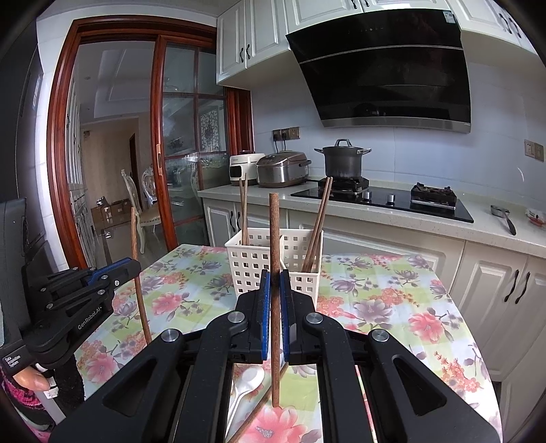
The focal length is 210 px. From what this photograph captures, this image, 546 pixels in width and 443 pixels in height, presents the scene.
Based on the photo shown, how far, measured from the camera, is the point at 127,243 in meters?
2.809

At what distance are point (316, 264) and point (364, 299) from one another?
0.482ft

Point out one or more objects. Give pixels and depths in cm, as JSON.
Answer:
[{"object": "white spoon", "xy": [246, 388], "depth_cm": 20.7}, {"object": "white perforated utensil basket", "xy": [259, 262], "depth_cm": 32.2}]

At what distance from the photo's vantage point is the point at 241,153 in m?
1.454

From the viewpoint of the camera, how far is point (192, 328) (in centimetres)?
33.4

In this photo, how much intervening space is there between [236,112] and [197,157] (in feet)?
1.806

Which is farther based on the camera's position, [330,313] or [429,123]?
[429,123]

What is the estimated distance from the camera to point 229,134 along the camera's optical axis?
1.682 meters

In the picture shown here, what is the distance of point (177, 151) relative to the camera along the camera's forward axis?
1.396 meters

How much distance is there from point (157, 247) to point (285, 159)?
2.309 m

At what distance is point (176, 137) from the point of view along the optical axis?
1358 mm

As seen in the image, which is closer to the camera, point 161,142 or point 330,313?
point 330,313

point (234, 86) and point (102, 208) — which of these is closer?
point (234, 86)

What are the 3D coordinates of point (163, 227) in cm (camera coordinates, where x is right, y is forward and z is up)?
(-81.0, 139.7, -1.8)

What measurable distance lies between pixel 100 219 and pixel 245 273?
5.938 metres

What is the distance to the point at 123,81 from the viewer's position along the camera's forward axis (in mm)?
2594

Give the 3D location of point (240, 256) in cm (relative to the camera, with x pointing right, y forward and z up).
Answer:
(-5.3, 32.6, -4.8)

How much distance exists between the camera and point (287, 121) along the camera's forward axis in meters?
1.459
